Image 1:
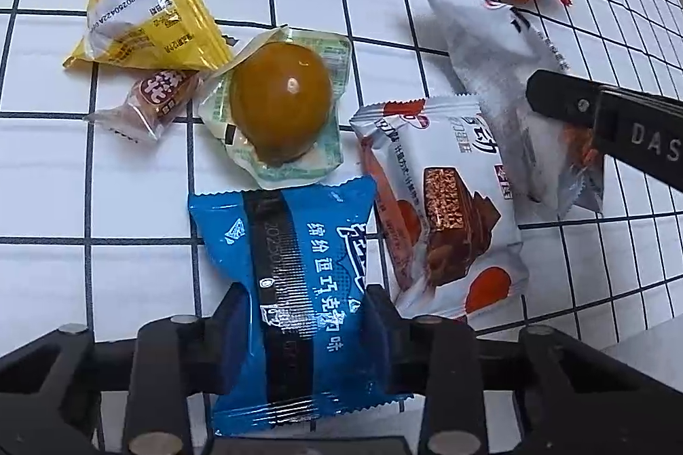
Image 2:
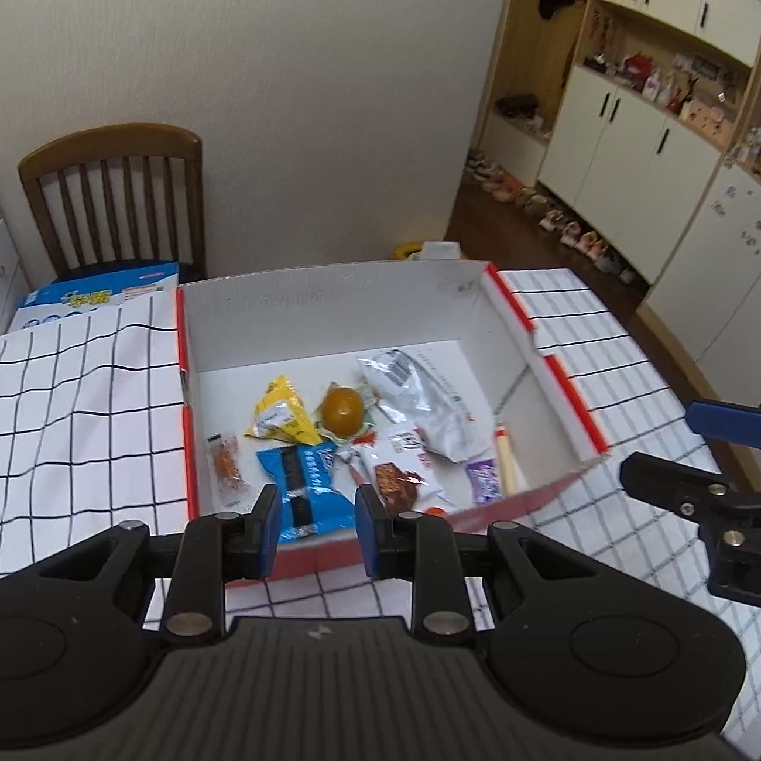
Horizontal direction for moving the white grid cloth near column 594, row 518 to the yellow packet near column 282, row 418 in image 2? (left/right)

left

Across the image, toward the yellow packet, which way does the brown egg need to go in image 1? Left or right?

left

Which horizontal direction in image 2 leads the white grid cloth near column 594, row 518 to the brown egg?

left

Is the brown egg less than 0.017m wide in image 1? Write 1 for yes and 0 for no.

0

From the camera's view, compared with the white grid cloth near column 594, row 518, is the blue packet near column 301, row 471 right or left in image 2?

left

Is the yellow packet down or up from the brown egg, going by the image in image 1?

up

